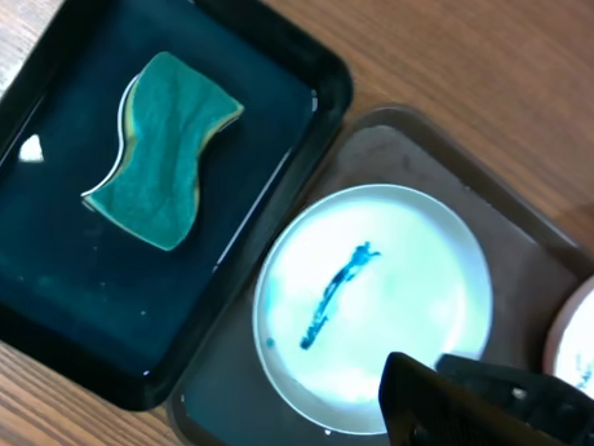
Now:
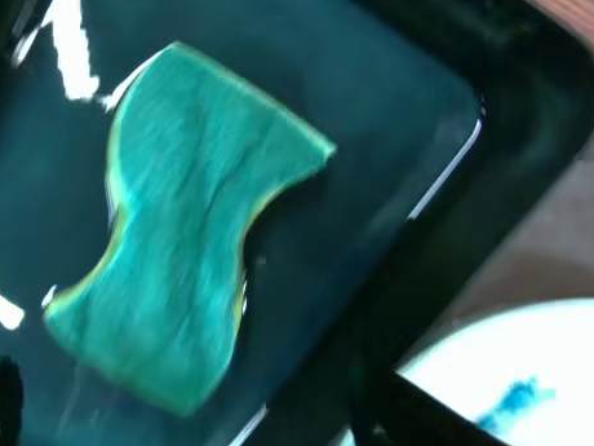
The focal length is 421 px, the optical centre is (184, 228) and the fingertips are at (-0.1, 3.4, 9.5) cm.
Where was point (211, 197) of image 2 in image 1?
[181, 128]
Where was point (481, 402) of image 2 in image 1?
[340, 260]
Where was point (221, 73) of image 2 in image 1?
[186, 66]
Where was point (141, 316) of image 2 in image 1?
[143, 193]
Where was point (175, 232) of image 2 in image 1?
[164, 144]
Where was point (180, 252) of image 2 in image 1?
[166, 157]
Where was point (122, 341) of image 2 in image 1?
[132, 208]
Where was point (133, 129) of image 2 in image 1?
[144, 89]
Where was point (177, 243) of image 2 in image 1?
[164, 152]
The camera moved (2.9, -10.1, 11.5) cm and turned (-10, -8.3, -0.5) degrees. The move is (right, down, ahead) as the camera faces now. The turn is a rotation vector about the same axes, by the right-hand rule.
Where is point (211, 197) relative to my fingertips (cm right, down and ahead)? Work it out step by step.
Match in image 1: (181, 128)
Lens distortion: small
With the camera's turn undone = (181, 128) rotated by (10, 8.3, 0.5) degrees = (245, 45)
Parallax in y = 45 - 197 = -152 px
Pixels from centre = 45 - 228 = -183 px
Depth = (focal length * move down - pixels from centre * move ahead) / parallax = (421 * (-10.1) - (-183) * 11.5) / (-152) = (-4252.1 - (-2104.5)) / (-152) = -2147.6 / (-152) = 14.1 cm
Right of the camera = (x - centre x) * depth / focal length = (211 - 184) * 14.1 / 421 = 0.9 cm
Down from the camera = (y - centre y) * depth / focal length = (197 - 228) * 14.1 / 421 = -1.0 cm
Offset = (right, down, depth) - fingertips = (0.9, -1.0, 14.1) - (-0.1, 3.4, 9.5) = (1.0, -4.4, 4.6) cm
If I closed now, would that point be between the fingertips? no
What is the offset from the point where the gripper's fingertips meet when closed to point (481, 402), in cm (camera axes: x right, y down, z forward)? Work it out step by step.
Match in image 1: (340, 260)
Lens distortion: small
With the camera's turn undone = (340, 260) rotated by (10, 8.3, 0.5) degrees = (414, 188)
Parallax in y = 188 - 402 = -214 px
Pixels from centre = 188 - 228 = -40 px
Depth = (focal length * move down - pixels from centre * move ahead) / parallax = (421 * (-10.1) - (-40) * 11.5) / (-214) = (-4252.1 - (-460)) / (-214) = -3792.1 / (-214) = 17.7 cm
Right of the camera ≈ 12.7 cm
Down from the camera ≈ 7.4 cm
Offset = (right, down, depth) - fingertips = (12.7, 7.4, 17.7) - (-0.1, 3.4, 9.5) = (12.8, 4.0, 8.2) cm
If I closed now, would that point be between the fingertips? no
